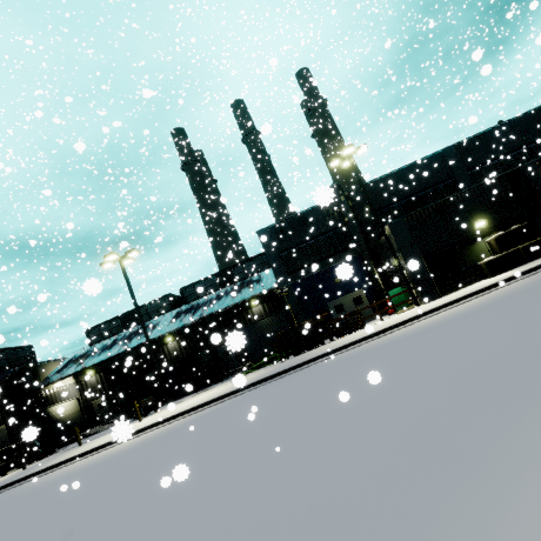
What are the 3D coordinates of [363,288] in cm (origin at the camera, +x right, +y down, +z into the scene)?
(736, 144, 2904)

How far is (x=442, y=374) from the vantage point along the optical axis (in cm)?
646

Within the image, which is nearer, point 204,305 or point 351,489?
point 351,489

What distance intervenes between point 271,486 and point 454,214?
20.1 metres

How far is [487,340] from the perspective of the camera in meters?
7.50

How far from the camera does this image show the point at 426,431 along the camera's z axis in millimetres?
4365

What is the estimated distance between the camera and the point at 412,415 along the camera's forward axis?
5.08 meters

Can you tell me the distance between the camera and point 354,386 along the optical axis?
8541 mm

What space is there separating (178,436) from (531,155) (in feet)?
103

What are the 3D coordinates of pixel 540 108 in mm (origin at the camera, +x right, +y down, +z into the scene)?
(20897, -12467, 28174)

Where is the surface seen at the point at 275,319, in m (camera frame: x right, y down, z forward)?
(0.62, 4.90, 37.56)

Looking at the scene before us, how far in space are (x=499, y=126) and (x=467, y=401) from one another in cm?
3124

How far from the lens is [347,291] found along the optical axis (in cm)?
2924

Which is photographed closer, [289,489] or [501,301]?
[289,489]

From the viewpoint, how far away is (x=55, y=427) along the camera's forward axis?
35.6 meters

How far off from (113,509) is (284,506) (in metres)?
4.46

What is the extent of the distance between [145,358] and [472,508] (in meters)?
39.8

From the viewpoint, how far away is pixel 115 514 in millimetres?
6510

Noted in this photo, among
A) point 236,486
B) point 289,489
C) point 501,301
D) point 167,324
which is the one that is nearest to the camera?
point 289,489

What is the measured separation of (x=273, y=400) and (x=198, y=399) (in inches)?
431

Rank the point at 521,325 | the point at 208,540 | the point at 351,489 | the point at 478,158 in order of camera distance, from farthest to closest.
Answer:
1. the point at 478,158
2. the point at 521,325
3. the point at 208,540
4. the point at 351,489

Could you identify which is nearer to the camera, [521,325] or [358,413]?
[358,413]

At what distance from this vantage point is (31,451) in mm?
28767
